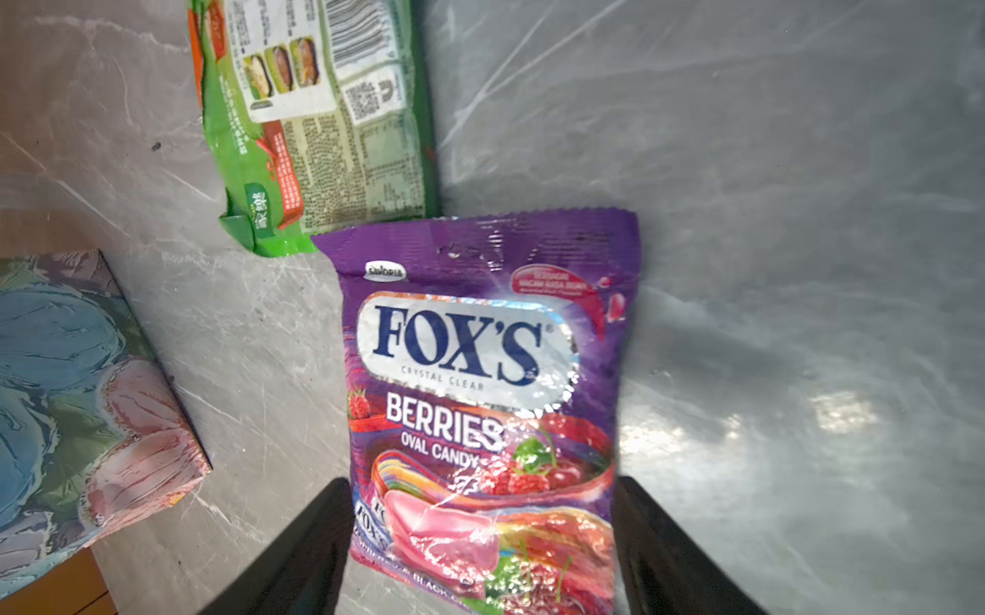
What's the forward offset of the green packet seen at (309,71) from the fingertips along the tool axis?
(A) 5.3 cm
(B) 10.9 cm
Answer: B
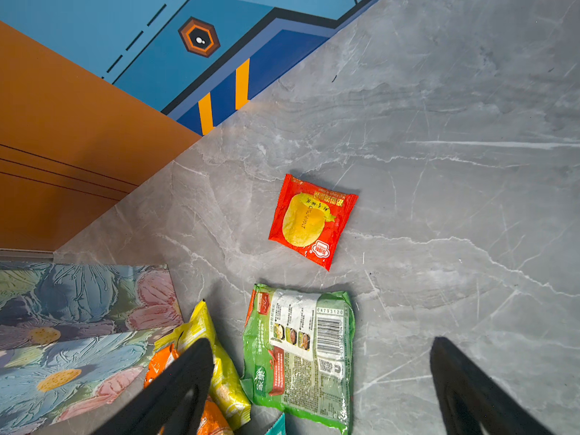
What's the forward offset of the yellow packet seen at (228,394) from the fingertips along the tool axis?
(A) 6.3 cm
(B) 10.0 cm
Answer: B
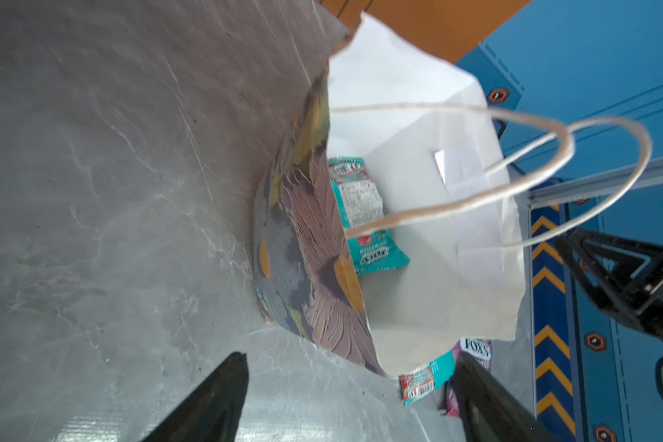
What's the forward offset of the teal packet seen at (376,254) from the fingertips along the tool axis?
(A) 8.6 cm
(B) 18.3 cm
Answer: B
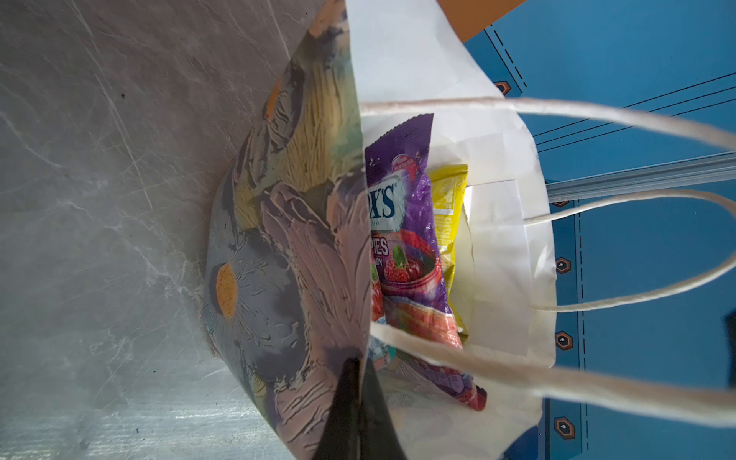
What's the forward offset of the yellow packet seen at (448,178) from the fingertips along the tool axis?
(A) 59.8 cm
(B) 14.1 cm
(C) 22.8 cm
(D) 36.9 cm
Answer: B
